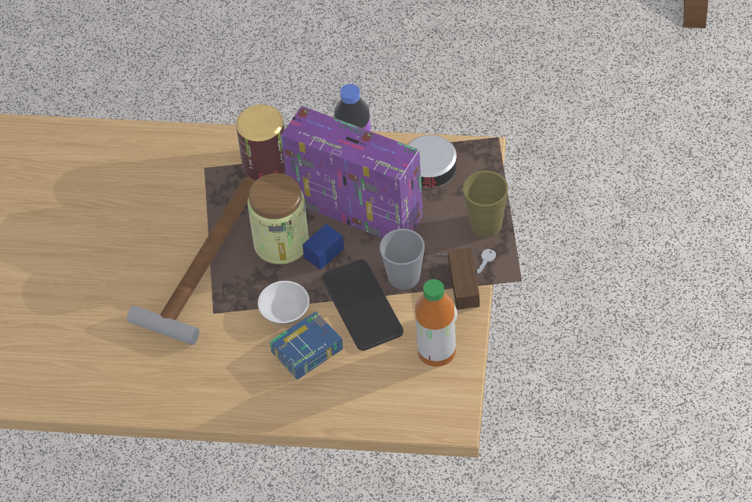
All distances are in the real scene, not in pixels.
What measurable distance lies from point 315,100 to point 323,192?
1.302 m

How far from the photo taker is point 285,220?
138.09 inches

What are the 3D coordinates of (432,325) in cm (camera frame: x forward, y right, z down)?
(338.3, 8.2, 10.7)

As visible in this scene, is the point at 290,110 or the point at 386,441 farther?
the point at 290,110

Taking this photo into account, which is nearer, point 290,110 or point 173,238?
point 173,238

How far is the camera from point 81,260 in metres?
3.620

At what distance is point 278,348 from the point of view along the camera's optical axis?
3.468m

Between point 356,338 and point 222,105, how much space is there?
1.483 metres

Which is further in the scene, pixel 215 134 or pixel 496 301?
pixel 496 301

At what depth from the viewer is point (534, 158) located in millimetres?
4758

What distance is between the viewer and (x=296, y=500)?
430.7cm

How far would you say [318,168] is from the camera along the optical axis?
3.554 m

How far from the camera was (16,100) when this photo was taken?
16.145ft

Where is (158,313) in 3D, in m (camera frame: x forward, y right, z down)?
(3.553, -0.332, 0.095)

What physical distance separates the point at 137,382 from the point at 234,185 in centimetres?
39.1

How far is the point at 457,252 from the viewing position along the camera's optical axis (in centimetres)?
355.4

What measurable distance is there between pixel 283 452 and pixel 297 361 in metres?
0.944
